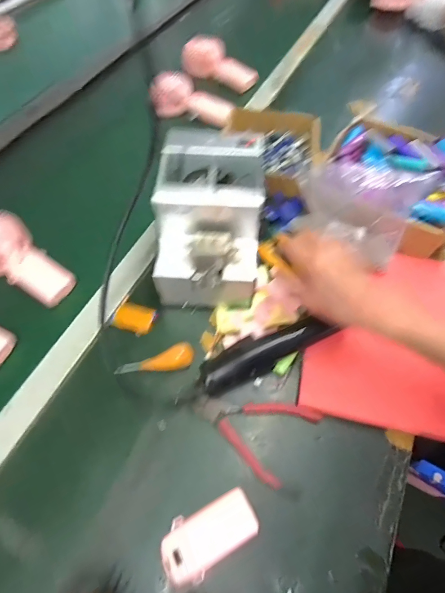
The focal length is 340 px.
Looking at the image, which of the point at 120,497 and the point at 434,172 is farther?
the point at 434,172

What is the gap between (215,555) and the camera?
0.332m

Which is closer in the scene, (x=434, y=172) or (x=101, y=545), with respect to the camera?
(x=101, y=545)

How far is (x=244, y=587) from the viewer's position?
325 millimetres

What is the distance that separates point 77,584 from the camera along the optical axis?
31.3cm

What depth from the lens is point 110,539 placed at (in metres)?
0.335

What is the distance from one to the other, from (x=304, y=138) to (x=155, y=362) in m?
0.462

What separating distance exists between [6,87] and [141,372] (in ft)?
2.905

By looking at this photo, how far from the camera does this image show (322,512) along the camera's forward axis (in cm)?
35.7

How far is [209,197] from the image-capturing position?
38.2 cm

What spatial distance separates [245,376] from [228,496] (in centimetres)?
12.9

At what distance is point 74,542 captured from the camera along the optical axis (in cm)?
33.0

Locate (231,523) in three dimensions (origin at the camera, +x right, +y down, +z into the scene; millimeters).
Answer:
(9, 230, 343)

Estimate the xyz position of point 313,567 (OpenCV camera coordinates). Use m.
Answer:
(0.089, 0.265, 0.332)

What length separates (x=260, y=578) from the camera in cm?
32.9

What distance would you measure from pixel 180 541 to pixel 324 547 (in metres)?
0.145

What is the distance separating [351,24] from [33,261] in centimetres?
99.8

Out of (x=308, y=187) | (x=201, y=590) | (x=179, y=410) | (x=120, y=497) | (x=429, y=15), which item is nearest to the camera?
(x=201, y=590)

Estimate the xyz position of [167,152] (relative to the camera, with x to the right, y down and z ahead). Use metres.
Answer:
(-0.067, -0.176, 0.416)

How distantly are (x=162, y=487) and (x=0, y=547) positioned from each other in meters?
0.159

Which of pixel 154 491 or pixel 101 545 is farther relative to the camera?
pixel 154 491

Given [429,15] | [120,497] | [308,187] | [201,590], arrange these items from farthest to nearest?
[429,15], [308,187], [120,497], [201,590]

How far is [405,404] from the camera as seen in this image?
0.416 m
